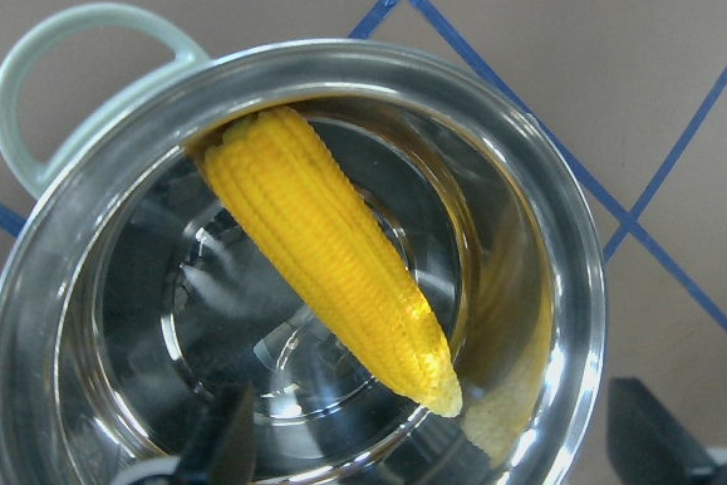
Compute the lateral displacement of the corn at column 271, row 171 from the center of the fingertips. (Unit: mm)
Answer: 58 millimetres to the left to line up with the corn at column 271, row 171.
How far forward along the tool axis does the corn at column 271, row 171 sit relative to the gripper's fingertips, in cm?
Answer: About 8.8 centimetres along the axis.
